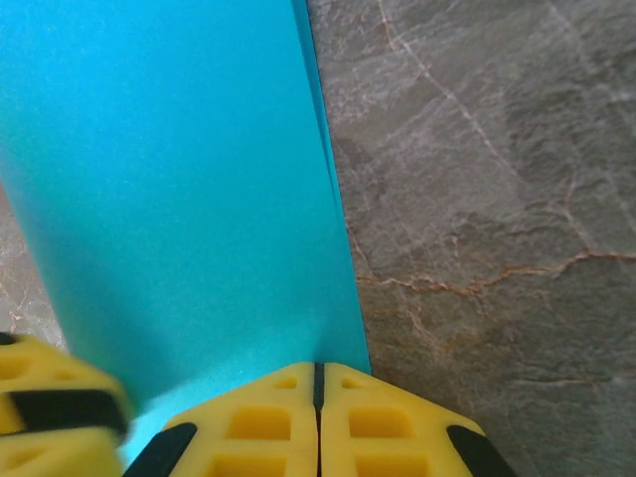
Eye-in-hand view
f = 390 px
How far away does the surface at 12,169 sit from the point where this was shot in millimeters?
149 millimeters
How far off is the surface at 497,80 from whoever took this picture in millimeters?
60 millimeters
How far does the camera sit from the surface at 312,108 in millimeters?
77 millimeters
